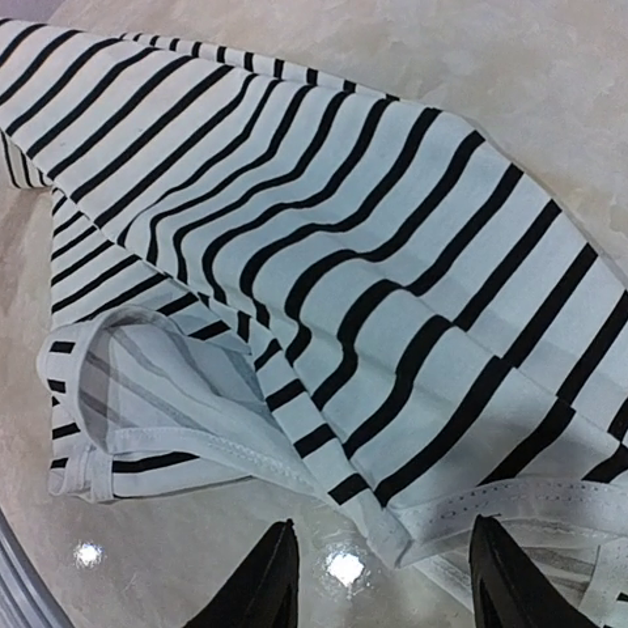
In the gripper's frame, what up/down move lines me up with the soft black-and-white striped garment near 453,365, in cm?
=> The gripper should go 2.2 centimetres up.
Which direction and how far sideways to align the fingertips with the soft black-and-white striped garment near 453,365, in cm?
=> 2.0 centimetres right, approximately.
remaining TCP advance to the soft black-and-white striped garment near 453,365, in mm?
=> Roughly 43 millimetres ahead of the tips.
